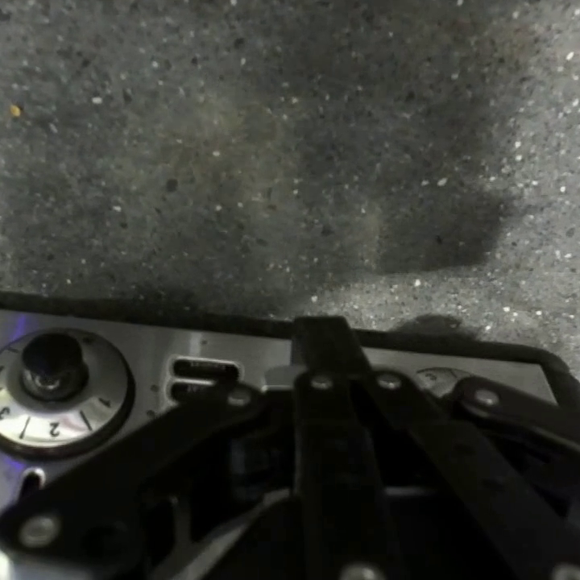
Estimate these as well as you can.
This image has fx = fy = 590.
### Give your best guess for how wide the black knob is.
Around 2.0 cm, I'd say.

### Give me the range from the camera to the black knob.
Its depth is about 18.6 cm.

